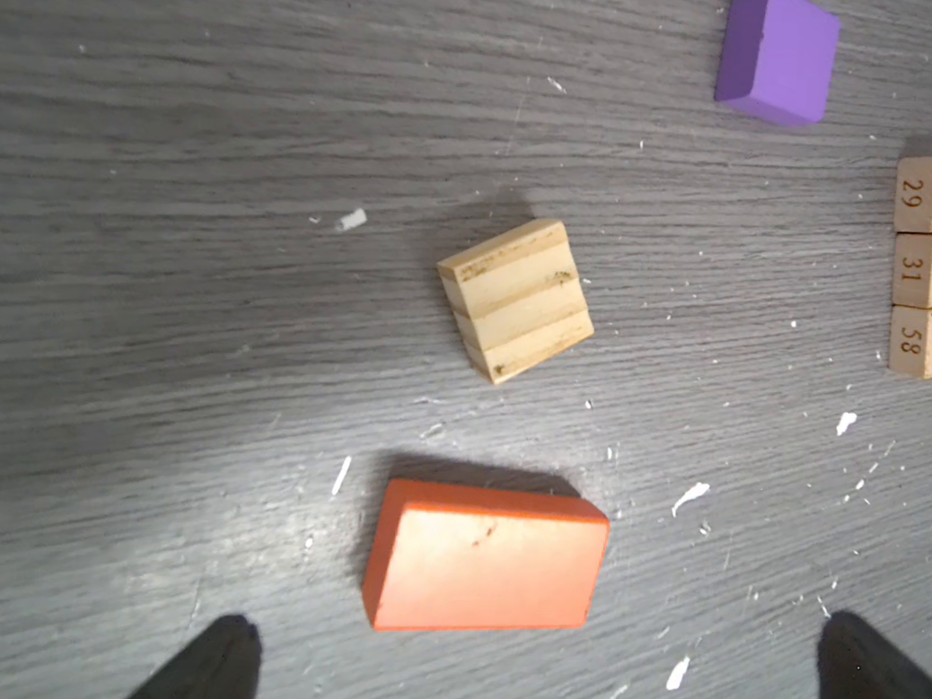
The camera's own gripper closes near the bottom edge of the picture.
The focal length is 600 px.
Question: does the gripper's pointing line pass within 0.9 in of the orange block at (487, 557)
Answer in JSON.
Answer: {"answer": false}

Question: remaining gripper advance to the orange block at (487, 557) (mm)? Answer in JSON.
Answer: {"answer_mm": 47}

